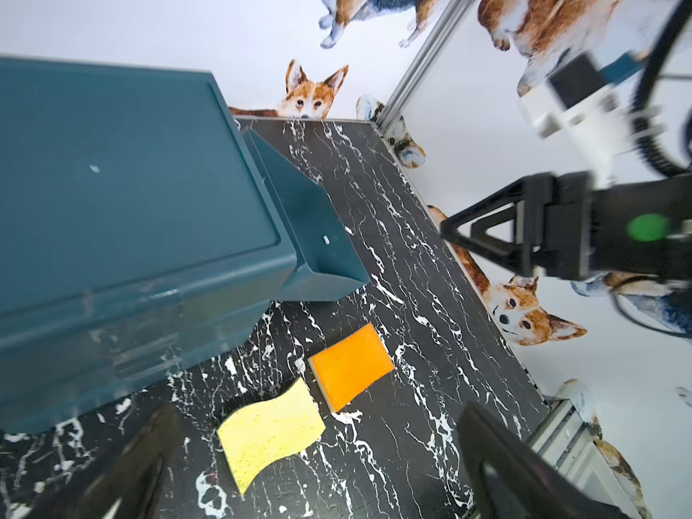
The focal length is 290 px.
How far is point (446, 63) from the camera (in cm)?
65.5
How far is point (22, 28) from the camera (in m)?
0.371
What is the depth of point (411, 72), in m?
0.702
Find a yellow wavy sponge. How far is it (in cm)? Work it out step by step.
Position in the image: (271, 434)
Opposite edges: (249, 405), (286, 456)
Apparent size = √((286 - 249)² + (456 - 405)²) = 63 px
True size ≈ 6.6 cm
Distance = focal length · true size / apparent size = 290 · 6.6 / 63 = 30.4 cm
